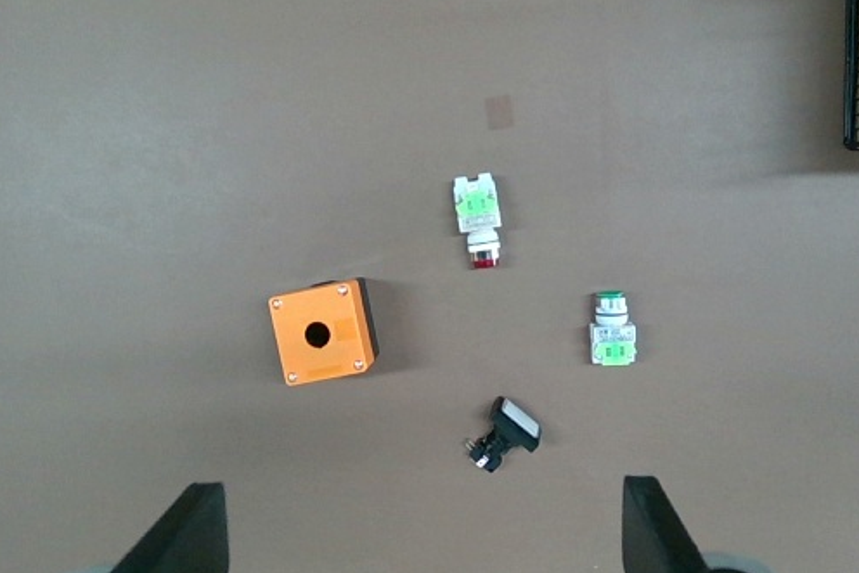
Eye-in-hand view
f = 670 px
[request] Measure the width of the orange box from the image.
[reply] about 7.9 cm
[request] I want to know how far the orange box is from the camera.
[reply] about 56.6 cm
